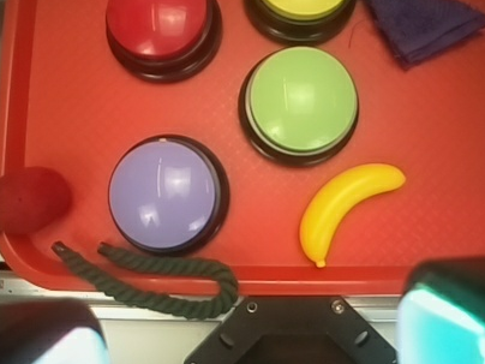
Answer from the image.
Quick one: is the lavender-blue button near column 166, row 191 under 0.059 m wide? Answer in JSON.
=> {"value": false}
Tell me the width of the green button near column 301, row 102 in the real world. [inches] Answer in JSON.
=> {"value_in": 3.1}
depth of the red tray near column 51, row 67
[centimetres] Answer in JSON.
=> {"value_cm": 29.9}
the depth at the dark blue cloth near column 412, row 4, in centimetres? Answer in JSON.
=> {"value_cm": 29.1}
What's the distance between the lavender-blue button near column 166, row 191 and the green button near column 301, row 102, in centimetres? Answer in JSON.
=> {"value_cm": 10.8}
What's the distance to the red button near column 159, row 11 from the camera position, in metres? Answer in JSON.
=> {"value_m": 0.270}
